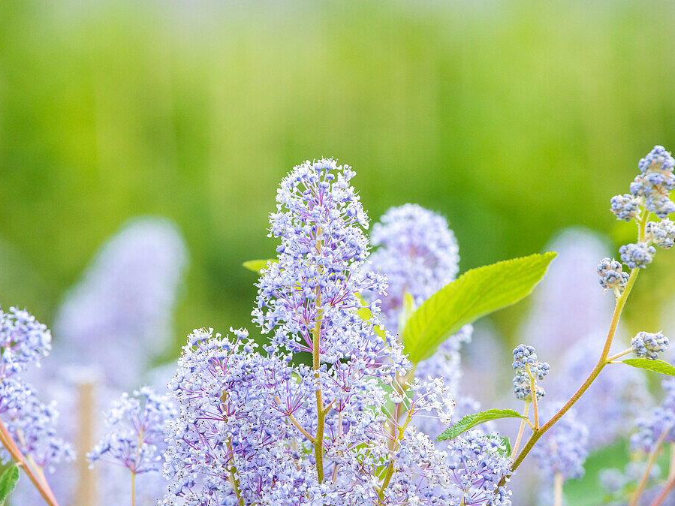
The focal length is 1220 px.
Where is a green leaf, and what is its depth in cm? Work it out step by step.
Pixel: (470, 302)
Opposite edges: (402, 341), (554, 252)
Apparent size = sqrt((554 - 402)**2 + (341 - 252)**2) = 176 px
Physical size ~ 6.8 cm
Distance from the camera = focal length * physical size / apparent size = 1220 * 6.8 / 176 = 47.1 cm
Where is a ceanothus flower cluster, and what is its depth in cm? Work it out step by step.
Pixel: (418, 278)
Opposite edges: (402, 206), (443, 429)
Apparent size = sqrt((443 - 402)**2 + (429 - 206)**2) = 227 px
Physical size ~ 10.0 cm
Distance from the camera = focal length * physical size / apparent size = 1220 * 10.0 / 227 = 53.7 cm
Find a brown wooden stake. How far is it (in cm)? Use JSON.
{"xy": [83, 466], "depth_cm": 73.0}
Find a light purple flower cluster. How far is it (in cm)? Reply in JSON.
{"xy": [319, 411], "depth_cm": 43.0}
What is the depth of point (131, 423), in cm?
50.6
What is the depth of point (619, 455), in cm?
73.4
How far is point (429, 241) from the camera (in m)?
0.536
